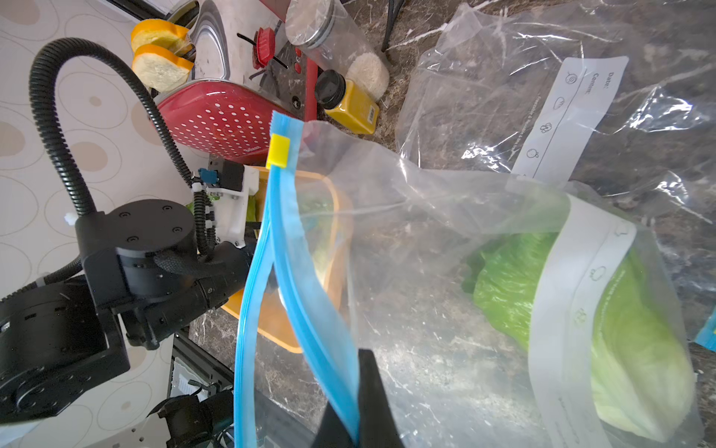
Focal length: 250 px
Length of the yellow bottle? I make the yellow bottle about 10.4 cm.
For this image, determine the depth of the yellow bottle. About 32.6 cm.
